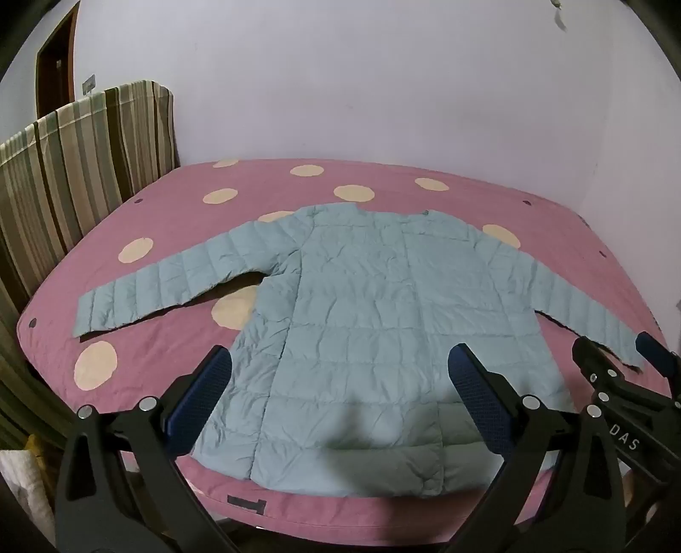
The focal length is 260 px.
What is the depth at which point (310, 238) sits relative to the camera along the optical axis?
1.514 ft

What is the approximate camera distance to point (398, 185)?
0.713 meters

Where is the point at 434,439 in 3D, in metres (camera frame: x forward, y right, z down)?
(0.213, 0.094, 0.163)

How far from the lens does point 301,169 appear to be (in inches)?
31.31

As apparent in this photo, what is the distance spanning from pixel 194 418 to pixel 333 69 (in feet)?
3.093

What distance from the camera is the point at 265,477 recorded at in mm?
179

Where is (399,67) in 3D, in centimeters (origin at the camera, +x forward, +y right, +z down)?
(63.1, 19.0, -66.7)

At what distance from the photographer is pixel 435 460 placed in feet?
0.638

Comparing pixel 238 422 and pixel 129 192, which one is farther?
pixel 129 192

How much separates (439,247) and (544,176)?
747 mm

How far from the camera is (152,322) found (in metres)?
0.320

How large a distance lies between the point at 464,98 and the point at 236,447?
1014 mm

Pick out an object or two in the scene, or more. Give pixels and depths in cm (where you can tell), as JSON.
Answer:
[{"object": "bed", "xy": [179, 221], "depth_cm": 55.7}, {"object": "light blue quilted jacket", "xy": [375, 306], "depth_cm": 34.9}, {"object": "striped cloth", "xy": [85, 170]}]

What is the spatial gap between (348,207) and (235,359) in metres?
0.388

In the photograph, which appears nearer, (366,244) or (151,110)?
(366,244)

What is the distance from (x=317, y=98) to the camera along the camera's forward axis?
744 millimetres

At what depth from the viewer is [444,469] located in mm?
185
